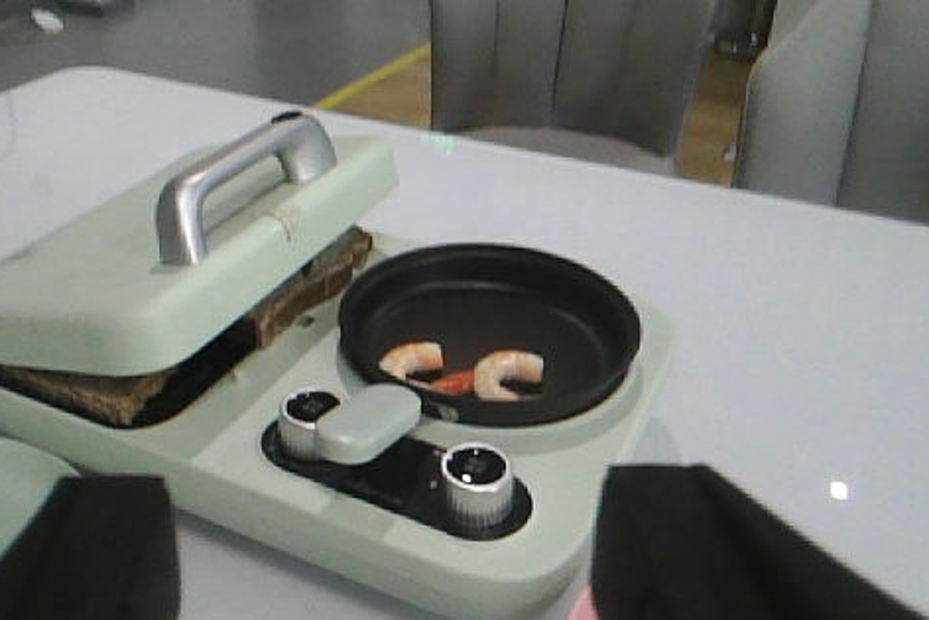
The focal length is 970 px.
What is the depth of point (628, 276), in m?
0.73
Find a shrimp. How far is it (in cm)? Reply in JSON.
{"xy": [500, 367], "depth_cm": 50.7}
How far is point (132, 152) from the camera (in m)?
0.95
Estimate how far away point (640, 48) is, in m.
1.68
